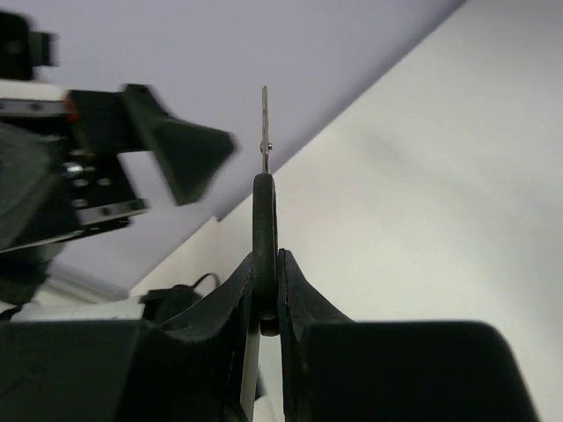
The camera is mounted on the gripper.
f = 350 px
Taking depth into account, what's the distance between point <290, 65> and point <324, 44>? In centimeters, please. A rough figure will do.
7 cm

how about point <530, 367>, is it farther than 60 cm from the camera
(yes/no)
no

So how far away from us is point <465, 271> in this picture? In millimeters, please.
368 mm

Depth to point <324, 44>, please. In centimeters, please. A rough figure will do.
61 cm

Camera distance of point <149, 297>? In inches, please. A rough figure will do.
17 in

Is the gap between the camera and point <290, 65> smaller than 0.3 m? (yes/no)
no

